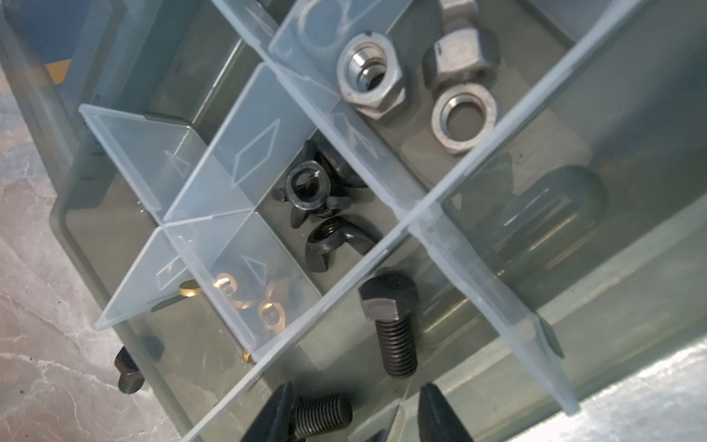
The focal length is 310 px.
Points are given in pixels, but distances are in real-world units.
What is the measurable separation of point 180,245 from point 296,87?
73mm

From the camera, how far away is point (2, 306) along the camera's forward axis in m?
0.306

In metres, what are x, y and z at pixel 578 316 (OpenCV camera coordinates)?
(0.091, 0.036, 0.122)

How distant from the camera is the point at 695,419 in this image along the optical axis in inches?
4.39

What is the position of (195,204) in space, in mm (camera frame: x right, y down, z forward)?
(-62, -6, 122)

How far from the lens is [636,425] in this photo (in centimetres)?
11.9

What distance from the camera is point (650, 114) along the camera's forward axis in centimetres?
10.5

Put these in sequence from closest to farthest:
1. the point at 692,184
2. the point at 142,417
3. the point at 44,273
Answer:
the point at 692,184
the point at 142,417
the point at 44,273

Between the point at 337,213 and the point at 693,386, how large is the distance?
0.152 meters

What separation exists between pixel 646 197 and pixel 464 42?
82mm

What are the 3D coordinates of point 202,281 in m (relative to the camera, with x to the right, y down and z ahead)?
(-0.056, 0.021, 0.115)

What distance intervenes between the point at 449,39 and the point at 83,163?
0.571 feet

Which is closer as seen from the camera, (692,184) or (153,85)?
(692,184)

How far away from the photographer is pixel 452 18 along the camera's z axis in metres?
0.106

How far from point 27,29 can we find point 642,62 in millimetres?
377

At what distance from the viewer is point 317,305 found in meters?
0.098

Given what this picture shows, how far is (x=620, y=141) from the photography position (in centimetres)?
10.9

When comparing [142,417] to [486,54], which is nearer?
[486,54]

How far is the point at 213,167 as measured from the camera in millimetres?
113

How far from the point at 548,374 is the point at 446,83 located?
0.093m

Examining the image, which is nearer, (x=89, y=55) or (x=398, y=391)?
(x=398, y=391)

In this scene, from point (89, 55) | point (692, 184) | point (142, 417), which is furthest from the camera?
point (142, 417)

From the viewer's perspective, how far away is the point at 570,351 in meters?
0.124
